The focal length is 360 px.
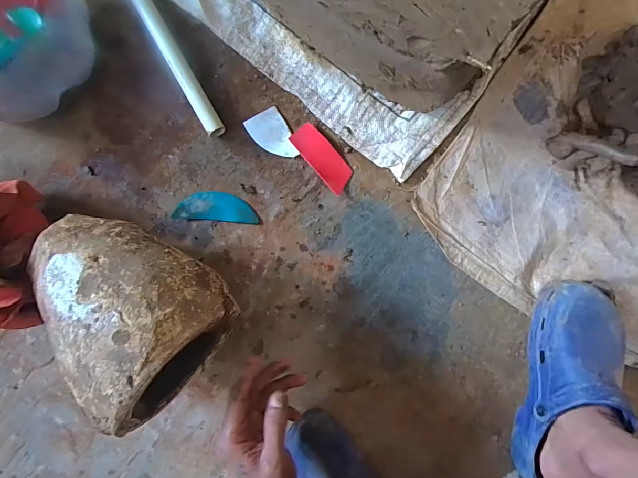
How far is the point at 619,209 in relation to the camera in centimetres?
54.2

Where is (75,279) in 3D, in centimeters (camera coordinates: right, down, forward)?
(-25.2, 4.1, 35.5)

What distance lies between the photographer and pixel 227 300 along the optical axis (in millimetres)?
418

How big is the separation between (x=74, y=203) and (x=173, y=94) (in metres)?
0.211

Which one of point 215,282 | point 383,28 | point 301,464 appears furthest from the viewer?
point 301,464

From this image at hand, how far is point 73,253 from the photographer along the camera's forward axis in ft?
1.209

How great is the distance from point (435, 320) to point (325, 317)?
157mm

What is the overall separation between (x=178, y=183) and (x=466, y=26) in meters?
0.403

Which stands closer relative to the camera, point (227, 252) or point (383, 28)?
point (383, 28)

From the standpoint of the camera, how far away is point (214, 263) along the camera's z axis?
50.3 centimetres

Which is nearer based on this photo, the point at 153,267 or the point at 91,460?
the point at 153,267

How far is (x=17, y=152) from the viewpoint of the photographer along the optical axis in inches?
18.71

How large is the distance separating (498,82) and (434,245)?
262mm

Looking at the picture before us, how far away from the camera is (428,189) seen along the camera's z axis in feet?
1.727

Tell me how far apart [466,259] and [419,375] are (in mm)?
177

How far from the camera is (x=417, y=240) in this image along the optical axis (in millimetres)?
524

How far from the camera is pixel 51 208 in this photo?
19.01 inches

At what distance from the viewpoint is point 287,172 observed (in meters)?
0.513

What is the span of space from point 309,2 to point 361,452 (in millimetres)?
566

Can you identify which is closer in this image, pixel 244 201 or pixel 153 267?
pixel 153 267

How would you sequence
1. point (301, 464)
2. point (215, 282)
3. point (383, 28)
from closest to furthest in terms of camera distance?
point (383, 28) < point (215, 282) < point (301, 464)

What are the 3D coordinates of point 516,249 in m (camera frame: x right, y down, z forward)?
(0.279, 0.013, 0.530)

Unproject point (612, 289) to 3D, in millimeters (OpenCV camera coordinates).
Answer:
(399, 67, 521)
